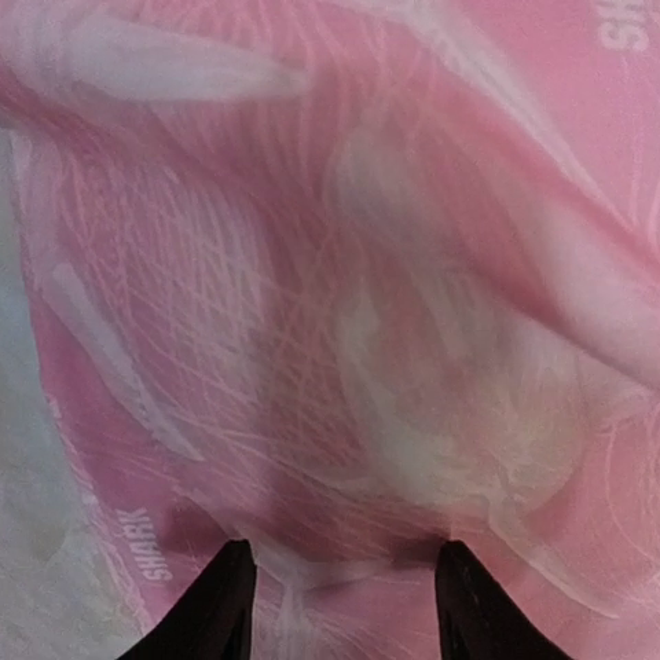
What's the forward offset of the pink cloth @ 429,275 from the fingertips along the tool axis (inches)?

approx. 0.4in

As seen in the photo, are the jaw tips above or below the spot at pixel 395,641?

above

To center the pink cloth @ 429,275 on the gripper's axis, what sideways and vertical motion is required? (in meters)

0.014m to the right; 0.062m up

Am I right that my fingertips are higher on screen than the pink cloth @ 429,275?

no

